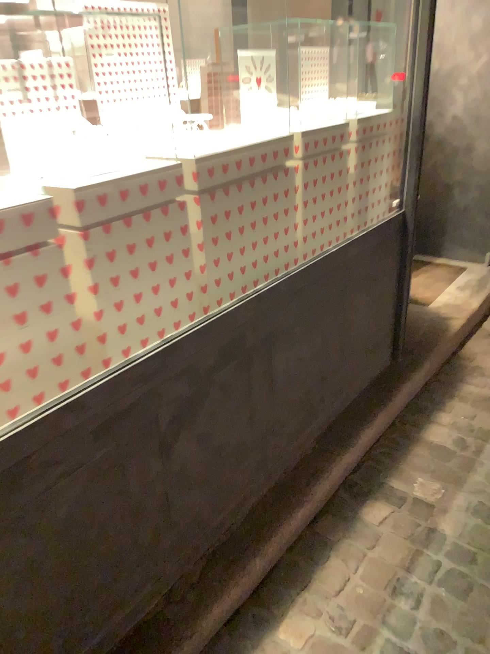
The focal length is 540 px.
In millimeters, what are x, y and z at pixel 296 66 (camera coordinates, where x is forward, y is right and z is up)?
(4133, 397, 1929)

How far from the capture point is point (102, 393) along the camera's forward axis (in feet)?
3.62

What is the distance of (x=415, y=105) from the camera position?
79.6 inches

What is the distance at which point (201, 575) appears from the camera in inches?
58.7

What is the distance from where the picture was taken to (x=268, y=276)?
5.97 feet

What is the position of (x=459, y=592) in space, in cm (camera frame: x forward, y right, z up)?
(152, 60, -76)

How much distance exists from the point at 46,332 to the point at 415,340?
1907mm

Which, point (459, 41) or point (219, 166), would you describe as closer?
point (219, 166)

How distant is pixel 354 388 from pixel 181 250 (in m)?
1.08

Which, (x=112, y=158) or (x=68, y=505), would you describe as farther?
(x=112, y=158)

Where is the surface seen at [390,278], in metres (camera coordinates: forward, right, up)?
(2.25, 0.61, 0.17)

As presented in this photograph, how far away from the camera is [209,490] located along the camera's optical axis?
153 cm

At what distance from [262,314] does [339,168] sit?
90 centimetres

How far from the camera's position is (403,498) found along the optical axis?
185 centimetres

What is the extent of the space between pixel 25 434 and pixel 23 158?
0.77m

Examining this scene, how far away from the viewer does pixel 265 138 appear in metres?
1.79

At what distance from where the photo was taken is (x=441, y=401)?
7.81 ft

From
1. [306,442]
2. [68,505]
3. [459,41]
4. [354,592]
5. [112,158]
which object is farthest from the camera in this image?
[459,41]

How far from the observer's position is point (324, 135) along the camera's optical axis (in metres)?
2.04

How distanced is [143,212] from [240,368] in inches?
19.4

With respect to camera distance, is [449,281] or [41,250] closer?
[41,250]

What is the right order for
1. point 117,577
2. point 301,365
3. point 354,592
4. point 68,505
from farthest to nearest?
point 301,365 → point 354,592 → point 117,577 → point 68,505

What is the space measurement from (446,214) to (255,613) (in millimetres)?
2932
